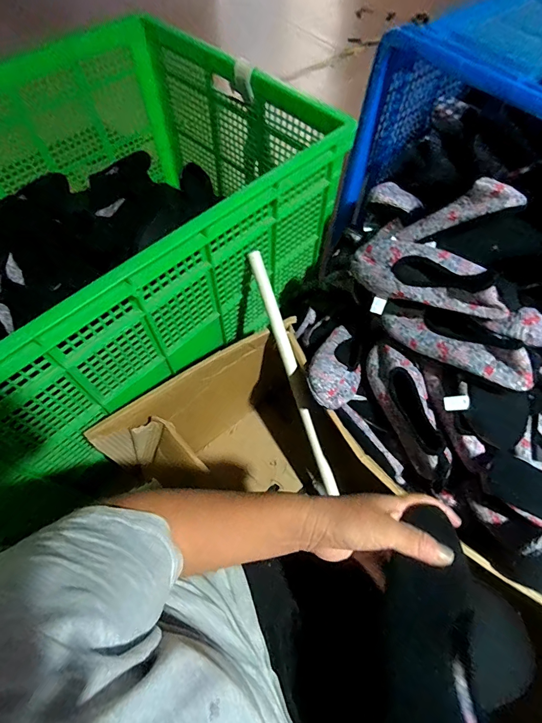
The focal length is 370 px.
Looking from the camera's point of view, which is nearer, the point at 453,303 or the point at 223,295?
the point at 453,303

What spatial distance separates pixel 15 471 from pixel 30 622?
517 millimetres

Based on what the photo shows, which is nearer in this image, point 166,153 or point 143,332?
point 143,332

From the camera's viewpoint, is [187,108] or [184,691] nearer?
[184,691]

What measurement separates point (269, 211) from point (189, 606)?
0.599m

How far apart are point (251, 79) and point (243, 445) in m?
0.803

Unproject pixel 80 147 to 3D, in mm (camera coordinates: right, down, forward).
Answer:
(-487, -549, 950)

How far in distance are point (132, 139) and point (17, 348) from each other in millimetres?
864

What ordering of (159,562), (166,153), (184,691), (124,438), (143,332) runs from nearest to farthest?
(184,691) → (159,562) → (143,332) → (124,438) → (166,153)

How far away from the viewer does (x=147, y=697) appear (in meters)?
0.218

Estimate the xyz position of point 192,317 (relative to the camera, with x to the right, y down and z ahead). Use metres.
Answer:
(-0.147, -0.083, 0.698)

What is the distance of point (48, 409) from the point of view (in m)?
0.570

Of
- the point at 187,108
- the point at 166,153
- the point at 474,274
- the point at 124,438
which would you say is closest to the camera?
the point at 474,274

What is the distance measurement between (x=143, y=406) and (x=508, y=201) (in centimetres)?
68.2

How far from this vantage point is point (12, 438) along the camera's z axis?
0.552m

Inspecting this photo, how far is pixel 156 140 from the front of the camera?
1.099 metres

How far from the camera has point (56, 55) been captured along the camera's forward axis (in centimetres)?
82.8

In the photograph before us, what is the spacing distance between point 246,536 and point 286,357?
405 mm

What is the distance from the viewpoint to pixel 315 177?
0.703 m

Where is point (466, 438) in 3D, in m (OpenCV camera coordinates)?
(0.304, 0.121, 0.578)

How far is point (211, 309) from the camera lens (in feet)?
2.388

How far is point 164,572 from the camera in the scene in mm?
310

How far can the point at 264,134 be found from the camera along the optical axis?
2.791 feet
